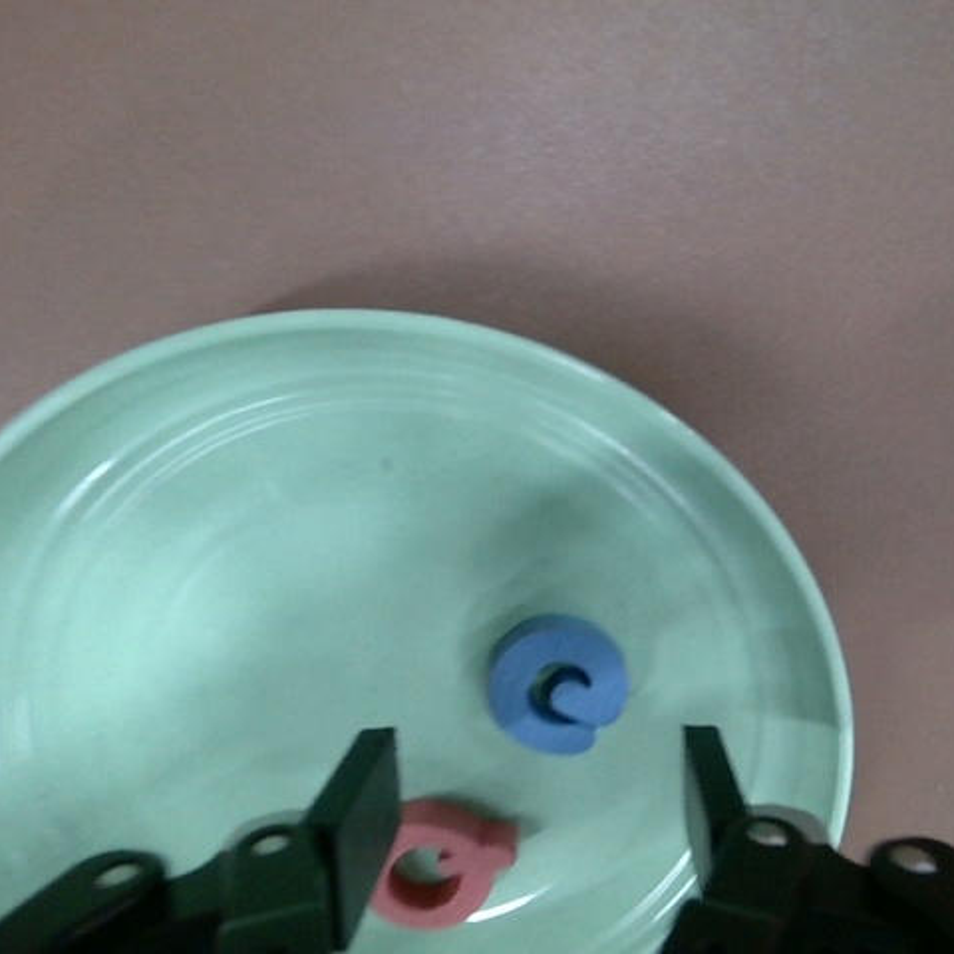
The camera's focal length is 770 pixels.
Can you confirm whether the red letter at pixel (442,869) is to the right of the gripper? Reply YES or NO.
NO
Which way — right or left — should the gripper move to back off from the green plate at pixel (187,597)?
right
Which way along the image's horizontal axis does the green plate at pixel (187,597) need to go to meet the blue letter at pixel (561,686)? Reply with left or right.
right
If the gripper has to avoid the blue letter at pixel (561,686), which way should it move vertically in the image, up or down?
down
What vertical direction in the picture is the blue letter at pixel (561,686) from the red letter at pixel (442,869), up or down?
up
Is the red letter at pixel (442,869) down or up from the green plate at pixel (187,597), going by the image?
down
